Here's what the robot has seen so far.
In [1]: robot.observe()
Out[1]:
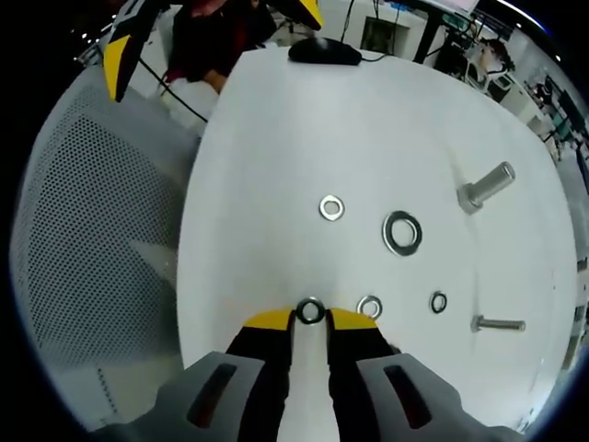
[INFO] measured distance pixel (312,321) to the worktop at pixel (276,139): 15.1 centimeters
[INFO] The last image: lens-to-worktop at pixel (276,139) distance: 16.4 centimeters
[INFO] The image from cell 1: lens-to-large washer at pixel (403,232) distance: 13.6 centimeters
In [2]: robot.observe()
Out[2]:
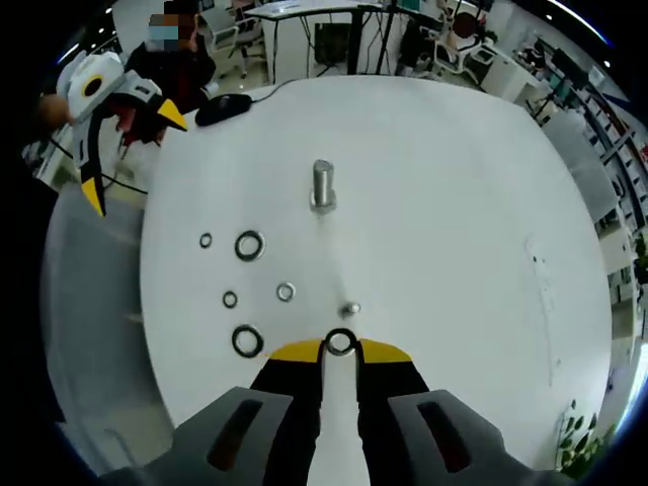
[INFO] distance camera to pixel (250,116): 30.0 centimeters
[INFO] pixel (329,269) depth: 22.0 centimeters
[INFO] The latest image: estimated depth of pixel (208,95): 69.1 centimeters
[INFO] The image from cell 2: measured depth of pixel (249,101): 29.6 centimeters
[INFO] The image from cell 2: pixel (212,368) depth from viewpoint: 17.8 centimeters
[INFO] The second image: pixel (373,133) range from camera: 28.9 centimeters
